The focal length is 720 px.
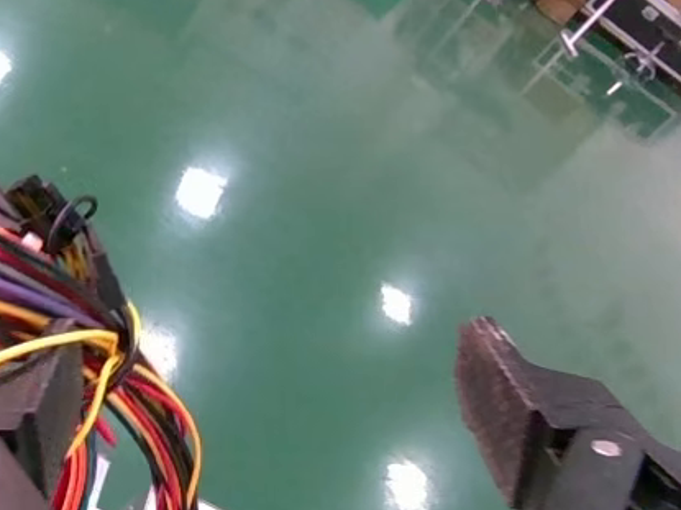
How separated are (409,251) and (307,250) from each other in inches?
22.76

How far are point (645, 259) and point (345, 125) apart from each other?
2.19 meters

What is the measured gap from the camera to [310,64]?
3413 mm

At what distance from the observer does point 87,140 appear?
6.600 ft

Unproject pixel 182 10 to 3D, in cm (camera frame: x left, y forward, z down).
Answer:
(65.3, 294.9, -100.0)

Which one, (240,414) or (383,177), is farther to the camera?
(383,177)

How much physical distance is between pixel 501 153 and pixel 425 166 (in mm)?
918

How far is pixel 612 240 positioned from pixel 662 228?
0.79 metres

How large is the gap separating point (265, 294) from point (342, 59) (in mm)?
1955

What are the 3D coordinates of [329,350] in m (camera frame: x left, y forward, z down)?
(0.040, 2.104, 0.280)

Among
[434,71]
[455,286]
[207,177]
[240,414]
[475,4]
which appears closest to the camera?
[240,414]

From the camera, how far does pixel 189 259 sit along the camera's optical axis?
76.95 inches

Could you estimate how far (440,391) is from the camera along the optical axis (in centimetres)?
233.6

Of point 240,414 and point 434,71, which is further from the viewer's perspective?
point 434,71

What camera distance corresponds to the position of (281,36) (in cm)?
340.3

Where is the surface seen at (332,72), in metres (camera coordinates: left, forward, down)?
(0.057, 3.505, -0.856)

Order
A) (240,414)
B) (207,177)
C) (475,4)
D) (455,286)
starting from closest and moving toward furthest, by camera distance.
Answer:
(240,414)
(207,177)
(455,286)
(475,4)

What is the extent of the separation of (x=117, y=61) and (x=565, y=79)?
4.60m

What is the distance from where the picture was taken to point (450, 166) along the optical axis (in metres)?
3.65

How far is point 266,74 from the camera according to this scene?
3043 millimetres

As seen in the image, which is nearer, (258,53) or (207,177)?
(207,177)

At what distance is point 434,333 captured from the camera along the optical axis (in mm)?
2532

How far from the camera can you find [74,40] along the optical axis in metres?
2.31
